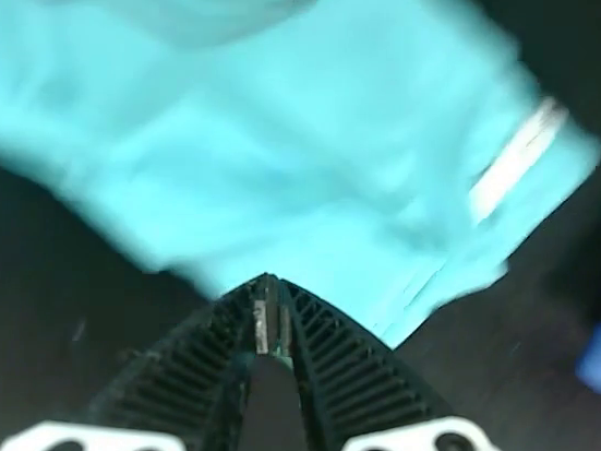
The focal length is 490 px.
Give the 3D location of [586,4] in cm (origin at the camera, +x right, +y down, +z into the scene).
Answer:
(10.5, -8.1, 17.7)

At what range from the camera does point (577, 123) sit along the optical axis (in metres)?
0.190

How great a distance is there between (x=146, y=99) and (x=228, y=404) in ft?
0.450

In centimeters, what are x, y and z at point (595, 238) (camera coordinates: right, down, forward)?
(12.4, 0.6, 20.5)

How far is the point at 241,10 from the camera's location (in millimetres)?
185

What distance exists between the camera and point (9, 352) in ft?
0.757

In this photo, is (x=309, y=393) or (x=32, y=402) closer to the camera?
(x=309, y=393)

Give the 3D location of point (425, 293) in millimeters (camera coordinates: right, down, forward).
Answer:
(55, 29, 213)

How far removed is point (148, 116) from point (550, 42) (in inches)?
6.17

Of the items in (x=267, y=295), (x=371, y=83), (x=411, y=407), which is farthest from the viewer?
(x=371, y=83)

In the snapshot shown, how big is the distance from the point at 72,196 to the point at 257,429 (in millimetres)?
138

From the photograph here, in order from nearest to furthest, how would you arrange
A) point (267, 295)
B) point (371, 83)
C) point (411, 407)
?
point (411, 407)
point (267, 295)
point (371, 83)

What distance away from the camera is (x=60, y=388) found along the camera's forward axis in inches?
9.32

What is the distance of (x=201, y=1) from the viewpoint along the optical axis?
185 mm

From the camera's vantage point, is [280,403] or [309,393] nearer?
[309,393]

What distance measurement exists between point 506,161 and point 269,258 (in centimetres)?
10.5

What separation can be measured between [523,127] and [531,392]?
0.126 metres

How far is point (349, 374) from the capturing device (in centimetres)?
9.6

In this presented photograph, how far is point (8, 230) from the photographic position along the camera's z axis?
0.211m

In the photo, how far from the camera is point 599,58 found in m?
0.183

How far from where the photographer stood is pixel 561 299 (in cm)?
21.5

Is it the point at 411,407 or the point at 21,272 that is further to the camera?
the point at 21,272

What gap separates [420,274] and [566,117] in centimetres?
8.5
